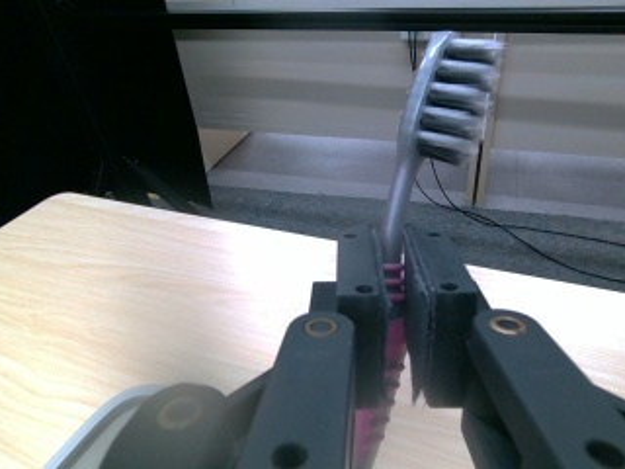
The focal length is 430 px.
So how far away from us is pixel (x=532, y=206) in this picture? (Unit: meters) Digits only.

1.49

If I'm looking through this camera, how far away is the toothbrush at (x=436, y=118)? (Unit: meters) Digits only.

0.10

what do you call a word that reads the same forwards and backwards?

it's called a palindrome.

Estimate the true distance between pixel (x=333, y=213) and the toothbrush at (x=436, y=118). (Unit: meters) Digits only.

1.58

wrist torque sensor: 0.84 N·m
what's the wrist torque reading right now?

0.84 N·m

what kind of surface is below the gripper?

it's a light wood-grain tabletop.

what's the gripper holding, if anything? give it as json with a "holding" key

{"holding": "toothbrush"}

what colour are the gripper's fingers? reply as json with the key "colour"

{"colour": "black"}

